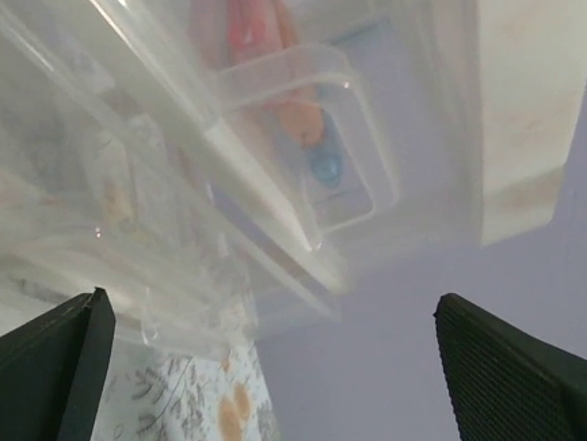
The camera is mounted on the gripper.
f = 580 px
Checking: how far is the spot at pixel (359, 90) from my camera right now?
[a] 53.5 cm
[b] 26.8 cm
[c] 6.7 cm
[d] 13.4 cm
[d] 13.4 cm
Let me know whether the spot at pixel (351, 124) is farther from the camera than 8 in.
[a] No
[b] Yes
[a] No
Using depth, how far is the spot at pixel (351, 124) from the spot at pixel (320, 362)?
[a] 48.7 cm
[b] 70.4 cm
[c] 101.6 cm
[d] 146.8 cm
[a] 48.7 cm
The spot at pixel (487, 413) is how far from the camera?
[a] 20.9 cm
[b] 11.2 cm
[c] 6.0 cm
[b] 11.2 cm
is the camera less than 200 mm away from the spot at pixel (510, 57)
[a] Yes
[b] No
[a] Yes
